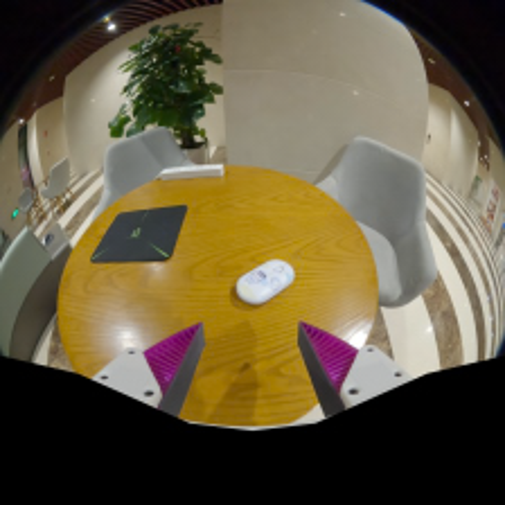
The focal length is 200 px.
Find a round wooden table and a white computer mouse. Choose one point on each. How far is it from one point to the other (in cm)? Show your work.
Round wooden table: pixel (204, 316), depth ≈ 29.4 cm
White computer mouse: pixel (267, 280), depth ≈ 31.3 cm
Difference across the image ≈ 11.5 cm
Depth difference = 31.3 - 29.4 = 1.9 cm
Total distance = √(difference across the image² + depth difference²) = √(11.5² + 1.9²) = 11.7 cm
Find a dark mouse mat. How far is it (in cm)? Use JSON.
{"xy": [138, 233], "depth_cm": 43.3}
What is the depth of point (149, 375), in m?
0.07
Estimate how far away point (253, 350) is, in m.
0.26
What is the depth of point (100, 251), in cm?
38.9
